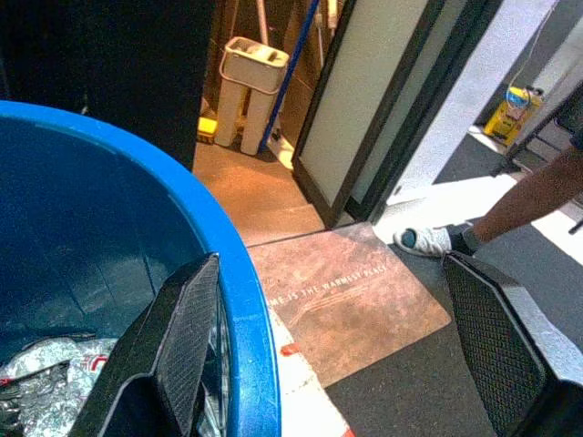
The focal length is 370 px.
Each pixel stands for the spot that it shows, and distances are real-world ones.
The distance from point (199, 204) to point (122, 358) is 3.9 in.
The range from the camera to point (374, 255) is 41.5 in.
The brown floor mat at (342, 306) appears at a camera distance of 34.8 in.
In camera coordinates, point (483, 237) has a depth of 41.2 in.
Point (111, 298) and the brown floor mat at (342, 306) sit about 27.6 in from each other.
